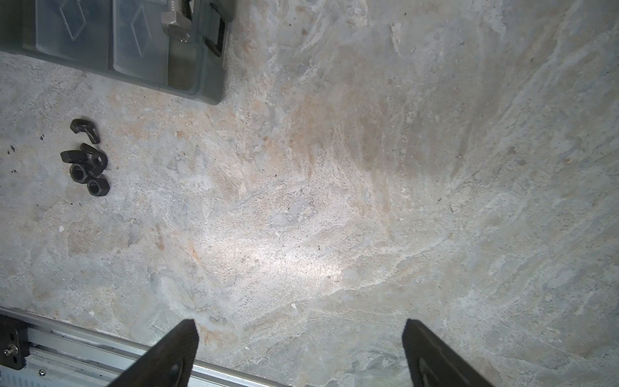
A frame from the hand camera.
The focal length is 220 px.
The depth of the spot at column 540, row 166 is 18.8 cm.
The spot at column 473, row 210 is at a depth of 20.2 cm.
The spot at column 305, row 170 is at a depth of 21.8 cm.
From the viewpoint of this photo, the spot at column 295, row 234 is 23.1 cm away.
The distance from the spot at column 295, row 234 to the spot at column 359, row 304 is 10.0 cm.
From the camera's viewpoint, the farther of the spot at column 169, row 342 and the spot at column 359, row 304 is the spot at column 359, row 304.
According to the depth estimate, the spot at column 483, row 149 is 19.2 cm from the camera.
